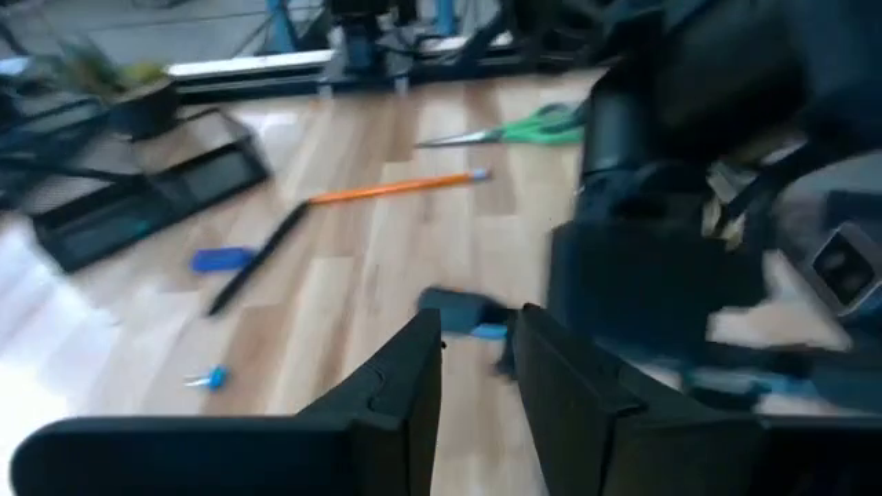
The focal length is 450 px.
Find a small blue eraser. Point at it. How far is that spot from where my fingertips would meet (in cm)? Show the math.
Where the fingertips would meet: at (485, 330), depth ≈ 11.0 cm
Small blue eraser: at (218, 259), depth ≈ 36.9 cm
Forward = object depth - fingertip depth = 36.9 - 11.0 = 25.9 cm
Right of the fingertips ≈ -19.8 cm
Down from the fingertips ≈ -1.3 cm
Distance = √(forward² + right² + down²) = √(25.9² + (-19.8)² + (-1.3)²) = 32.6 cm
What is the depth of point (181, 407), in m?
0.277
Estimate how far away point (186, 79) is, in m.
0.650
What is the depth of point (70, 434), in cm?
3.5
